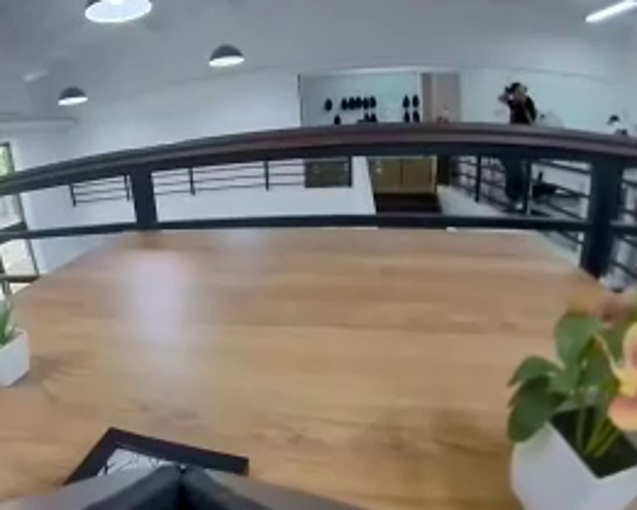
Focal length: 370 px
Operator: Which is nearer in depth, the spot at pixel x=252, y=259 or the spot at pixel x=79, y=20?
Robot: The spot at pixel x=252, y=259
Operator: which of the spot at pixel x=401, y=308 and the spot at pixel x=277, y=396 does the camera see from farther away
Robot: The spot at pixel x=401, y=308
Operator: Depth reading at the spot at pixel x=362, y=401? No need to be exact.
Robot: 309 mm
